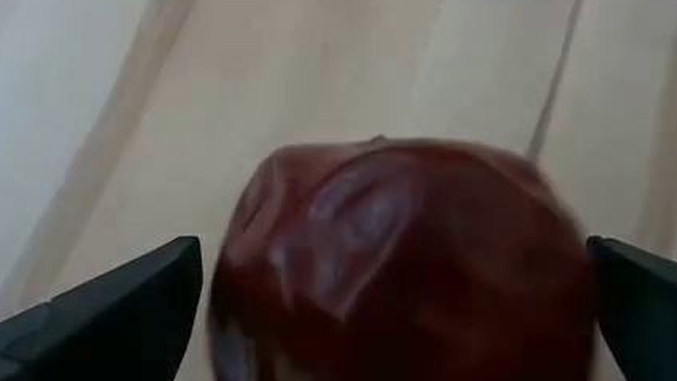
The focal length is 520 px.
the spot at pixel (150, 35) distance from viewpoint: 16.8 centimetres.
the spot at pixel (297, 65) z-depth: 16.4 centimetres.
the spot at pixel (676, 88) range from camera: 16.0 centimetres.
